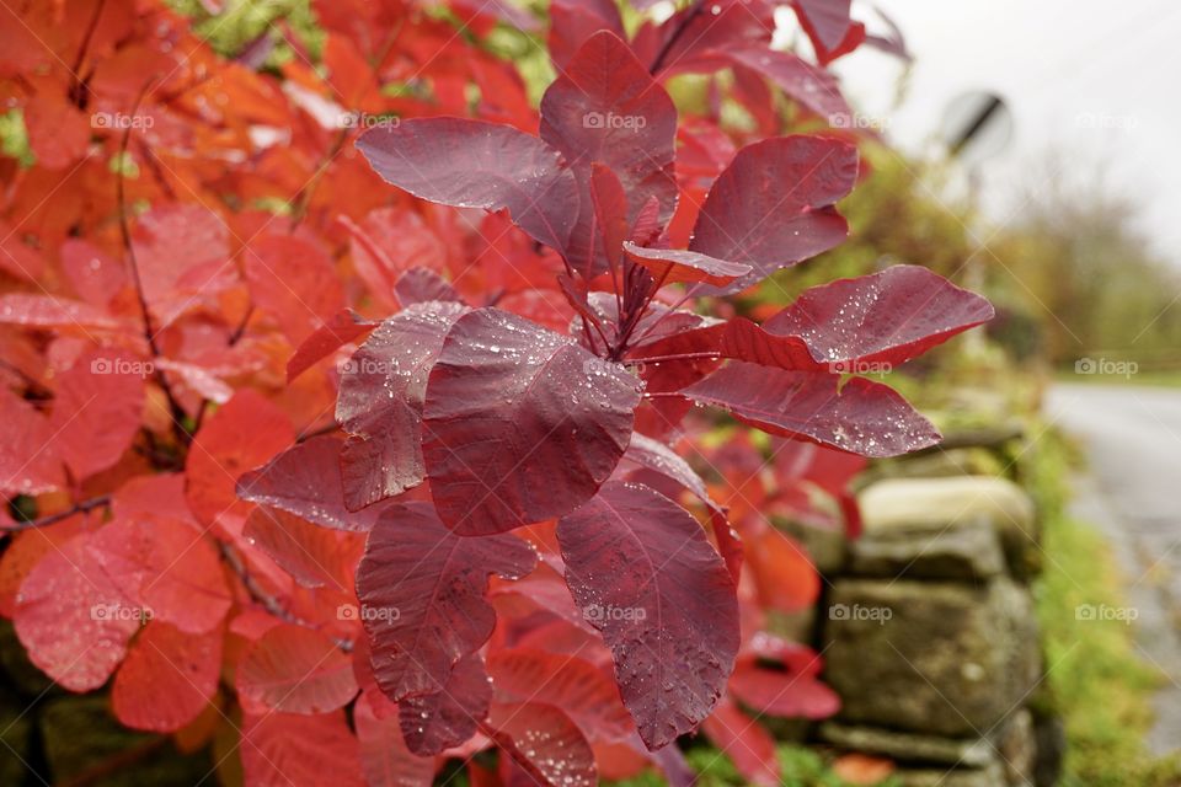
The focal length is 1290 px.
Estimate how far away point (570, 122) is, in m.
0.379
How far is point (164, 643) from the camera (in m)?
0.414
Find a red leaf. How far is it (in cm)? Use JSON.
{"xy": [653, 604], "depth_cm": 34.8}
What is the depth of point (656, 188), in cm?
37.9
